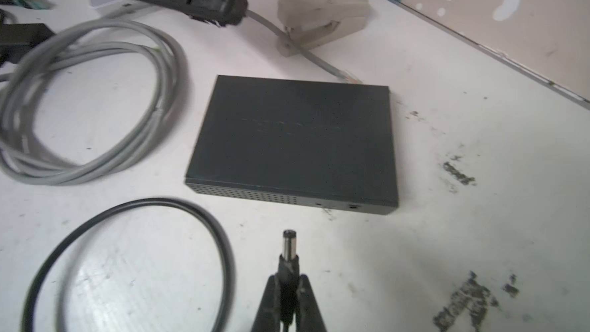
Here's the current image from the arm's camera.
<question>Is the sign of range_to(the plug at (290, 248)) minus range_to(the beige stapler at (323, 13)) positive or negative?
A) positive B) negative</question>
<answer>B)</answer>
<question>Does the plug at (290, 248) fail to be farther from the camera than the beige stapler at (323, 13)?
A) no B) yes</question>
<answer>B)</answer>
<question>From the camera's view, which way should the gripper move to get away from the port at (352, 207): right or left?
A) right B) left</question>
<answer>B)</answer>
